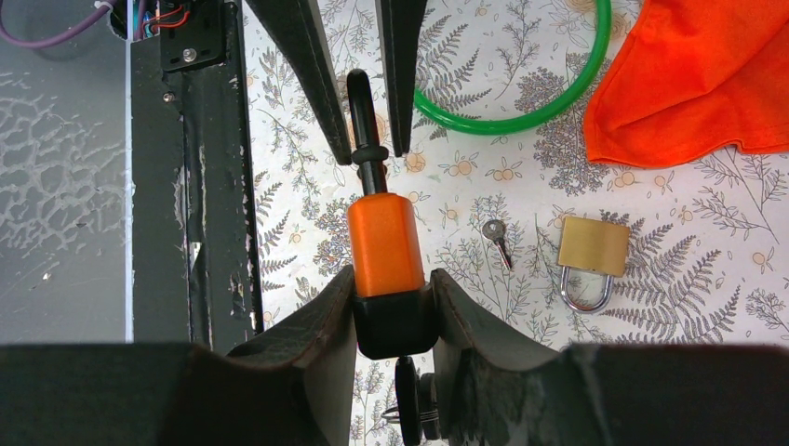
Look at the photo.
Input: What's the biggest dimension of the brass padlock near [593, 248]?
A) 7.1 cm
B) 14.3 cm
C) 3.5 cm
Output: A) 7.1 cm
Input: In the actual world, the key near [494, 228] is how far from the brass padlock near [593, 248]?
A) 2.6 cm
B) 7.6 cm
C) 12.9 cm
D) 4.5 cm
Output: B) 7.6 cm
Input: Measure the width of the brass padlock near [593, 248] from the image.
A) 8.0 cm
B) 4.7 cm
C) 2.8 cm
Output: B) 4.7 cm
